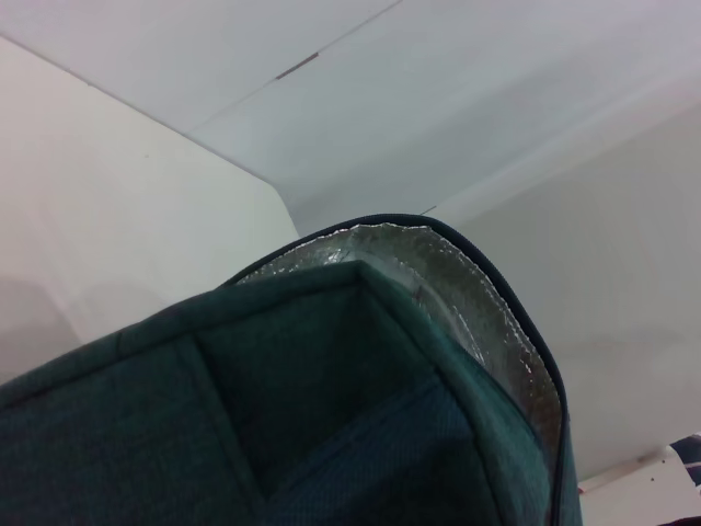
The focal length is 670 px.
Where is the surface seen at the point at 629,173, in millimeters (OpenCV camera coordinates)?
(589, -190, 1388)

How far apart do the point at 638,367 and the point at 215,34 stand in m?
1.218

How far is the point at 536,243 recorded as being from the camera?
1.422 metres

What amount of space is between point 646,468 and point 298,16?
48.33 inches

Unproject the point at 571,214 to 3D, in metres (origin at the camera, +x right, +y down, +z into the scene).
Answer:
(0.478, -0.108, 1.409)

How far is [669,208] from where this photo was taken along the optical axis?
4.522ft

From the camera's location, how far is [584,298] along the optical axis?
141.2 centimetres

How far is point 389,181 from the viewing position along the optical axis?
0.960 metres

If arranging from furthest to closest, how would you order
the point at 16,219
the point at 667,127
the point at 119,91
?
1. the point at 667,127
2. the point at 119,91
3. the point at 16,219

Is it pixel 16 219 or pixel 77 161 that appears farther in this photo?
pixel 77 161

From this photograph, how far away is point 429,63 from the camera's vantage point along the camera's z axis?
667mm

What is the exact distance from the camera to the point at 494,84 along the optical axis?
0.793 m

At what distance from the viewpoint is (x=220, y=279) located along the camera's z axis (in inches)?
20.63

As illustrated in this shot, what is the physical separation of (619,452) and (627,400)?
0.361 ft

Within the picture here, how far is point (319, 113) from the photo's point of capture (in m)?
0.670

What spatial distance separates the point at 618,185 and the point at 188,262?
1146mm

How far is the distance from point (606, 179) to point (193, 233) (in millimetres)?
1109

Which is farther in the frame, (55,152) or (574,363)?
(574,363)

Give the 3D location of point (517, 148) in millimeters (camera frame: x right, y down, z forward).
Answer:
(282, -190, 1086)

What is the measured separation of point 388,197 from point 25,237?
744mm

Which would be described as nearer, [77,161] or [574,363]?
[77,161]

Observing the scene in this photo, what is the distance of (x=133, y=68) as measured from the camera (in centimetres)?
47.9

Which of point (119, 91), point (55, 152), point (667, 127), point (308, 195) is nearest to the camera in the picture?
point (55, 152)
